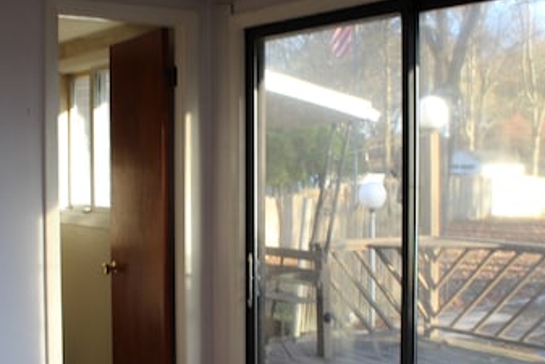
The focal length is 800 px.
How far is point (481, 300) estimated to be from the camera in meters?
2.76

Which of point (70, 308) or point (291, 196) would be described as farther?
point (70, 308)

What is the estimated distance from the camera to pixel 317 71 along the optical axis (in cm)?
336

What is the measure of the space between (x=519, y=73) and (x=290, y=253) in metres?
1.31

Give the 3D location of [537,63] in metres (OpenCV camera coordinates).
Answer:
(0.83, -0.37, 2.59)

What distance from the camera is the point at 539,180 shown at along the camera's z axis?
2569mm

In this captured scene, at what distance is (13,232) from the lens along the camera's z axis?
3.27 metres

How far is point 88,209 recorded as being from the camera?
185 inches

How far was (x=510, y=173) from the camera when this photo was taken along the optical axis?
2.65 m

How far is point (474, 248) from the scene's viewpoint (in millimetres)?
2770

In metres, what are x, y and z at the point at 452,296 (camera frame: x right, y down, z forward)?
(0.63, 0.40, 2.85)

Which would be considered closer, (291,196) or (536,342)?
(536,342)

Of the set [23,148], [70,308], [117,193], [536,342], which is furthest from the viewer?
[70,308]

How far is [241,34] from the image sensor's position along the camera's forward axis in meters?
3.65

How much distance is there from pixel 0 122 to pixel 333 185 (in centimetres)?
138

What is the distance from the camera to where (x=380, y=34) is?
10.1ft

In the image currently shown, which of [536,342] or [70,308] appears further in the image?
[70,308]

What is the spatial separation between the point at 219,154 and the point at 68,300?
178cm

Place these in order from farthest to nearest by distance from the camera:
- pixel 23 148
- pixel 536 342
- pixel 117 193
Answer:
pixel 117 193
pixel 23 148
pixel 536 342

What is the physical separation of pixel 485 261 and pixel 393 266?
0.39 m

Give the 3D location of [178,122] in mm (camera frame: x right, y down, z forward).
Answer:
(-438, -278, 3734)

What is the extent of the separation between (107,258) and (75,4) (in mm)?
1655

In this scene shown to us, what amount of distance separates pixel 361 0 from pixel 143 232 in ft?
5.10
